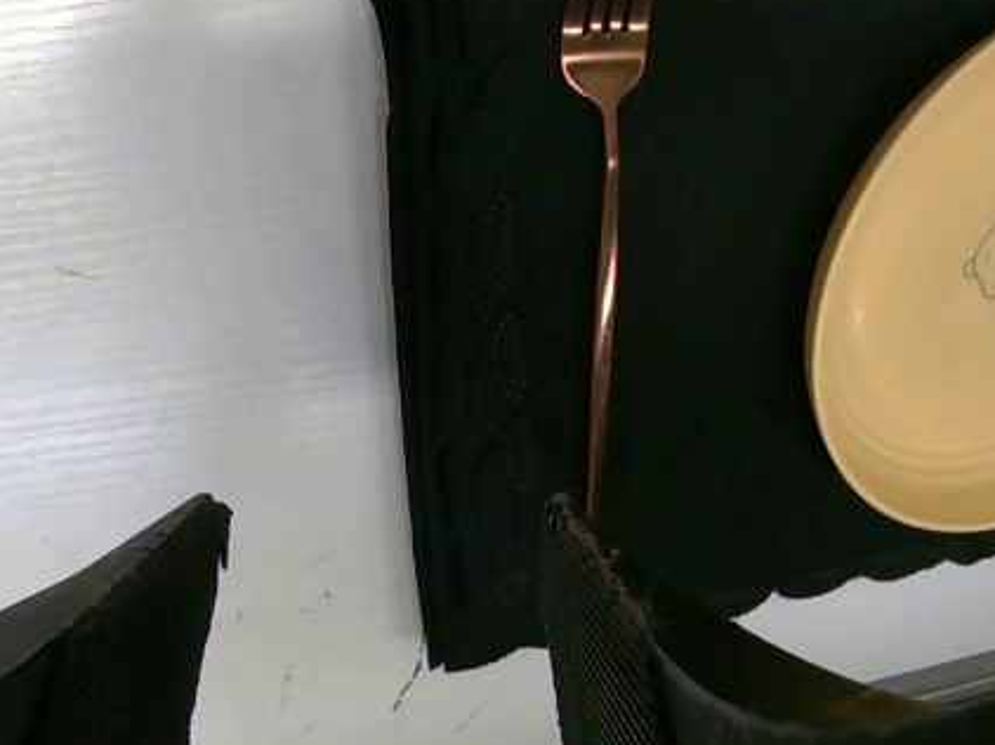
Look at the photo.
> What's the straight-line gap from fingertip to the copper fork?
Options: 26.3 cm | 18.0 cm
18.0 cm
